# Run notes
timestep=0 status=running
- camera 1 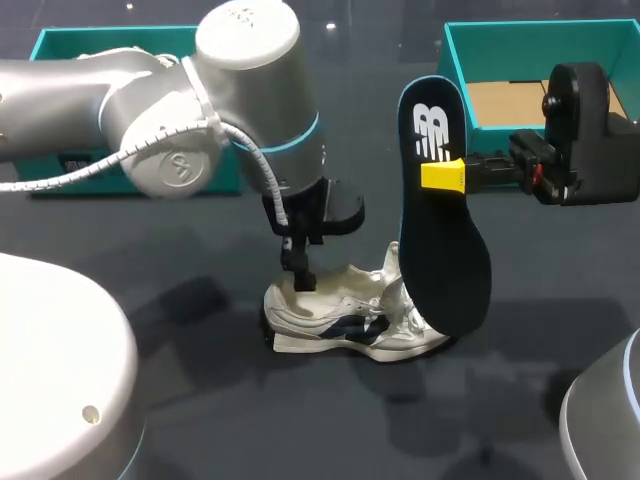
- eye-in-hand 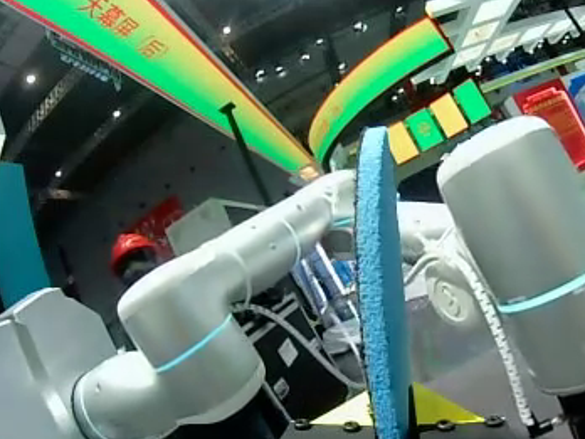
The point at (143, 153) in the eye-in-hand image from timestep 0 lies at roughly 780cm from the camera.
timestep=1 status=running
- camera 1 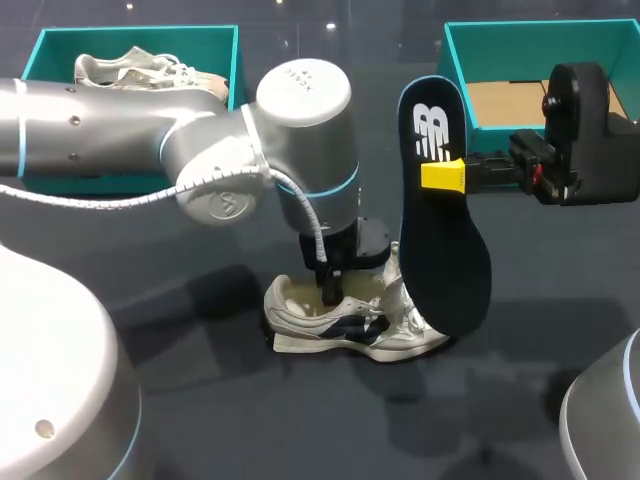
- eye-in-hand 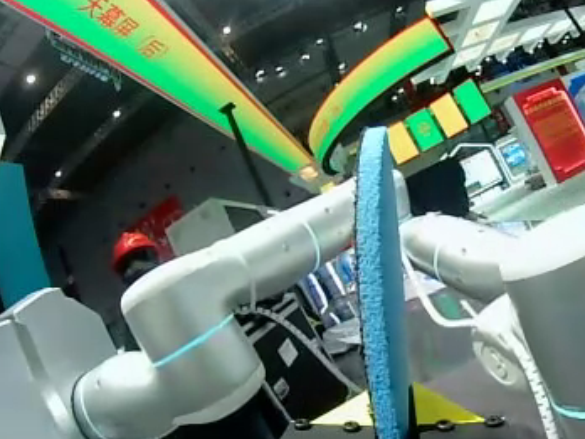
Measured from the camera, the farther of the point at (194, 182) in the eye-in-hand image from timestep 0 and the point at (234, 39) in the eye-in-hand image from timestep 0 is the point at (194, 182) in the eye-in-hand image from timestep 0.
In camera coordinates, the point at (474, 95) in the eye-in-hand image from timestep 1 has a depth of 711cm.
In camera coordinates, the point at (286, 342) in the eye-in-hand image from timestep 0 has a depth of 242cm.
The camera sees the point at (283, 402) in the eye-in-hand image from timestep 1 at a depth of 200cm.
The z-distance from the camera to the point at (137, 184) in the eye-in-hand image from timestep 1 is 765cm.
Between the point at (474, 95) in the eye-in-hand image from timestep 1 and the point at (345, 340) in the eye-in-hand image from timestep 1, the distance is 628cm.
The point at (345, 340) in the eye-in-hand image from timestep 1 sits 438cm from the camera.
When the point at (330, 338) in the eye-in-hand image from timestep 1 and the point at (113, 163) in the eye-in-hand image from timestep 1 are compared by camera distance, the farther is the point at (113, 163) in the eye-in-hand image from timestep 1.
